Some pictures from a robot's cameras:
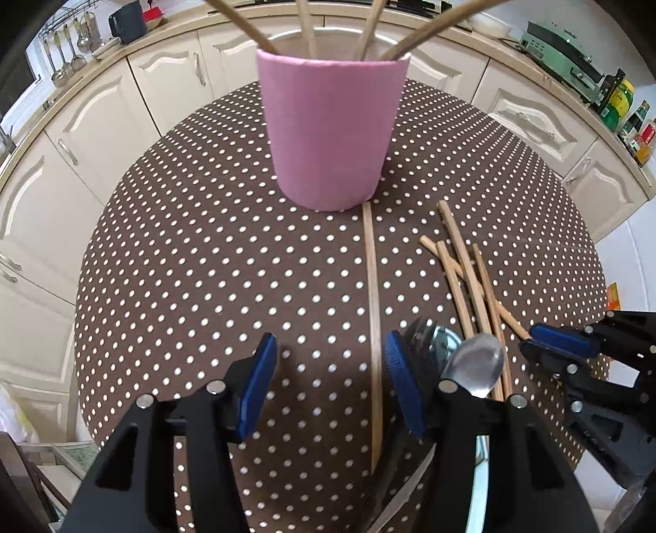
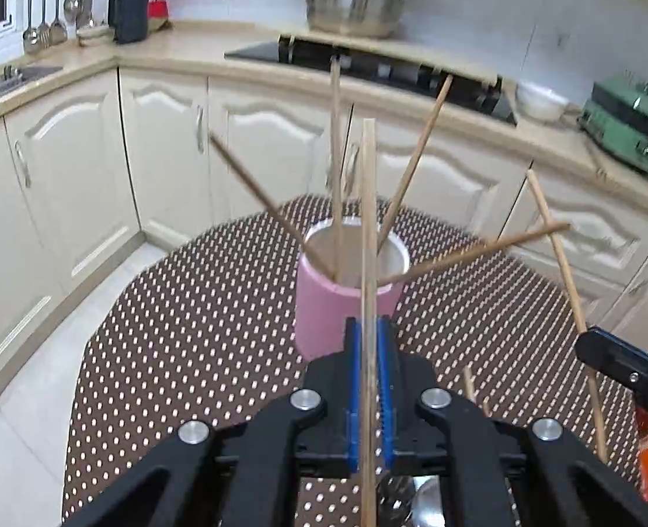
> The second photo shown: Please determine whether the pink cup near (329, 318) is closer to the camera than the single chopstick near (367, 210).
nope
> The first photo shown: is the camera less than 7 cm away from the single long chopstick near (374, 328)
nope
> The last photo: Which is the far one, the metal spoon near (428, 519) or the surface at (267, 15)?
surface at (267, 15)
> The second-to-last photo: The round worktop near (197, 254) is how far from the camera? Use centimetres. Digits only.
15.7
